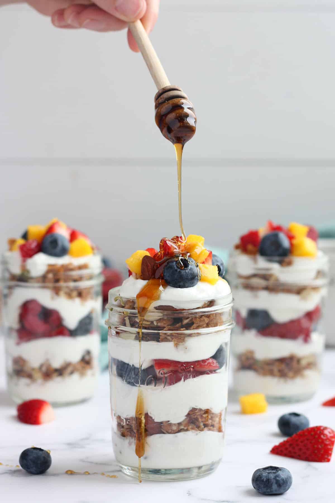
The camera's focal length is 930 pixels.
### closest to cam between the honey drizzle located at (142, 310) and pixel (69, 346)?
honey drizzle located at (142, 310)

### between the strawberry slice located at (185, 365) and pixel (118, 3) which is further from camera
pixel (118, 3)

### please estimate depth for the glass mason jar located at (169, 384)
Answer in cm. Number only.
59.5

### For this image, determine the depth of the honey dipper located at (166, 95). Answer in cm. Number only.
61.8

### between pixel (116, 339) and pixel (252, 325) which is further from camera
pixel (252, 325)

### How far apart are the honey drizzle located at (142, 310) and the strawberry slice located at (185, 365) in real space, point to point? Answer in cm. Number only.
4.5

